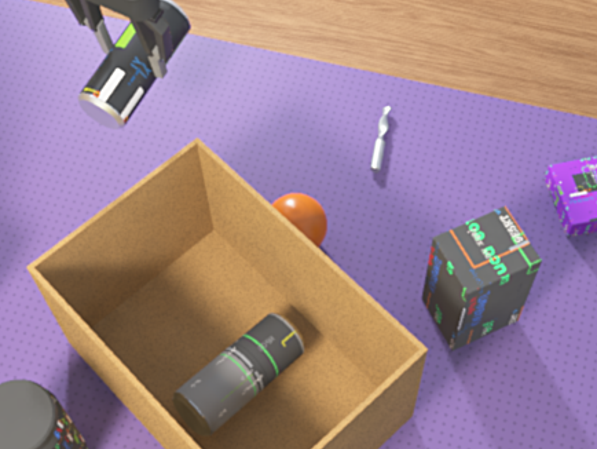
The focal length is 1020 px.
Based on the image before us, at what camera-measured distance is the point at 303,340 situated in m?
1.008

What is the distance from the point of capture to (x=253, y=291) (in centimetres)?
107.7

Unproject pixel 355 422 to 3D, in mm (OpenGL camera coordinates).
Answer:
(47, -164, -846)

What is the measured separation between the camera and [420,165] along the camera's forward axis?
3.781 ft

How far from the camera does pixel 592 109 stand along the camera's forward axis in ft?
6.634

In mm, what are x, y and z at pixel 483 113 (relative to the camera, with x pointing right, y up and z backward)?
(214, 128, -1186)

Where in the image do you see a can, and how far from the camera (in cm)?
(128, 72), 98.7 cm

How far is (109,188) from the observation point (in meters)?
1.148

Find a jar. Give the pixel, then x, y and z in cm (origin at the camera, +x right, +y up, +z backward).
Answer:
(30, 438), at (-22.8, -18.2, -86.8)

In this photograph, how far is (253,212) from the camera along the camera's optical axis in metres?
0.971

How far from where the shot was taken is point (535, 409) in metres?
1.008

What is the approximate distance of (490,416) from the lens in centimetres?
100.5
